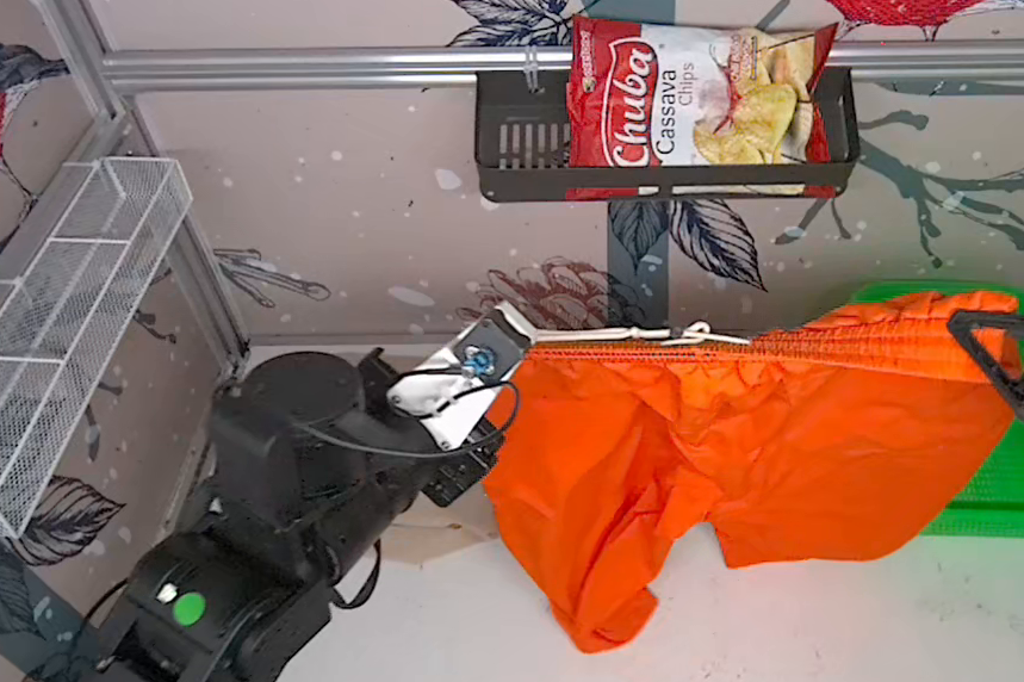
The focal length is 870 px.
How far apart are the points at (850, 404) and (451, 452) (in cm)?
38.7
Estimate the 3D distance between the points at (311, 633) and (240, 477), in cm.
9.2
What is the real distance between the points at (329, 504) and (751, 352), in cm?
28.6
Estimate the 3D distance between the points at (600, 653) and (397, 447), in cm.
50.2
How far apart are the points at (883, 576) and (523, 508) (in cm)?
44.1
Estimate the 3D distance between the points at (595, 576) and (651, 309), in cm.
47.6
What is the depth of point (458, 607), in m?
0.989
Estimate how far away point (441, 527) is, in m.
0.998
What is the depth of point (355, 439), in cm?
42.9
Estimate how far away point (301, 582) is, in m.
0.440
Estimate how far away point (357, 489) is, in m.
0.449
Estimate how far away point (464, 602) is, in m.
0.993
